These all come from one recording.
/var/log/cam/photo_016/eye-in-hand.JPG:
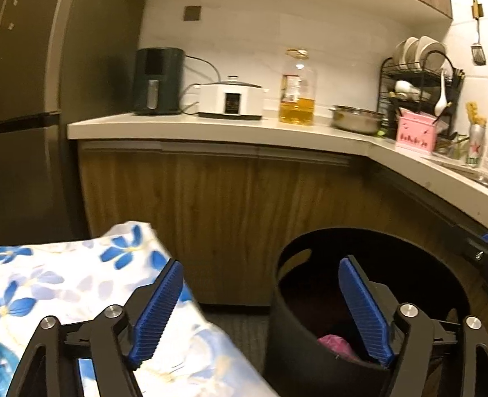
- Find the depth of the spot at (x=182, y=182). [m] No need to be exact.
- 0.76 m
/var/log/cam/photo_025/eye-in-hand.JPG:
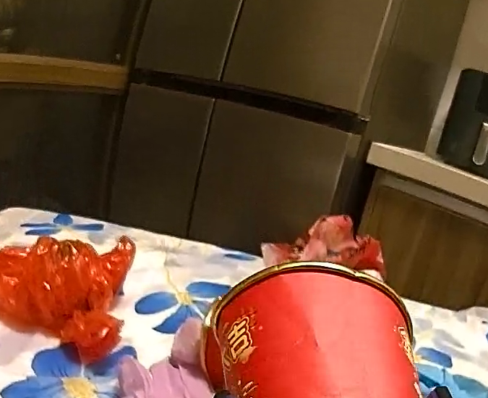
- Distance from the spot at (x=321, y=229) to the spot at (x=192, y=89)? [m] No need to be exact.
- 0.86 m
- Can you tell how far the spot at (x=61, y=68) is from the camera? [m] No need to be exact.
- 1.11 m
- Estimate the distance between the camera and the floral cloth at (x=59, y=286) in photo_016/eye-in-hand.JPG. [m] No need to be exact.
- 0.26 m
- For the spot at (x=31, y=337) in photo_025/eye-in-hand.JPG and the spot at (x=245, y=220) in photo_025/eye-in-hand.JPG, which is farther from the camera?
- the spot at (x=245, y=220) in photo_025/eye-in-hand.JPG
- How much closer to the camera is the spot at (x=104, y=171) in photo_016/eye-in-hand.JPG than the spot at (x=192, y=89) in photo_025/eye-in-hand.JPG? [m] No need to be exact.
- 0.38 m
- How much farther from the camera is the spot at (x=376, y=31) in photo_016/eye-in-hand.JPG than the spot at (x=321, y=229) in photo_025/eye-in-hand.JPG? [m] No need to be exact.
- 0.67 m
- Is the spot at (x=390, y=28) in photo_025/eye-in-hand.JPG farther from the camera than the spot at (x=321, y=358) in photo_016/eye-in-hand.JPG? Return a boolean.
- true
